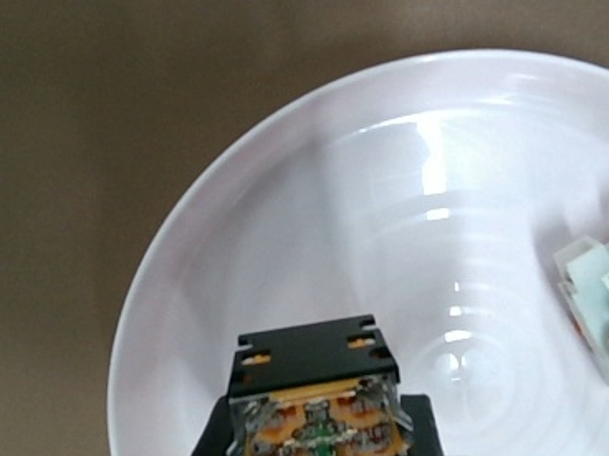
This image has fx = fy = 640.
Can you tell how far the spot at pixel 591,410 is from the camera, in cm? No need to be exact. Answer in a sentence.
Relative to the camera, the spot at pixel 591,410 sits at a depth of 18 centimetres.

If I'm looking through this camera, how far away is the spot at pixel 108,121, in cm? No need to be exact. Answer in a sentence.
The distance between the camera and the spot at pixel 108,121 comes out to 17 centimetres.

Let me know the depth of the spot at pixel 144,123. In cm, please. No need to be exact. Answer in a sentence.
From the viewpoint of this photo, the spot at pixel 144,123 is 17 centimetres away.

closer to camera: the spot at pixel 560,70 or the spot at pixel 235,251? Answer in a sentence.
Of the spot at pixel 560,70 and the spot at pixel 235,251, the lower depth value goes to the spot at pixel 560,70.

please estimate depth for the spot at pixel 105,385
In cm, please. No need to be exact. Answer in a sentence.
The depth of the spot at pixel 105,385 is 18 centimetres.

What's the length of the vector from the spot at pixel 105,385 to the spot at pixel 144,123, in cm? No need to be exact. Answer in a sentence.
distance from the spot at pixel 105,385 to the spot at pixel 144,123 is roughly 7 centimetres

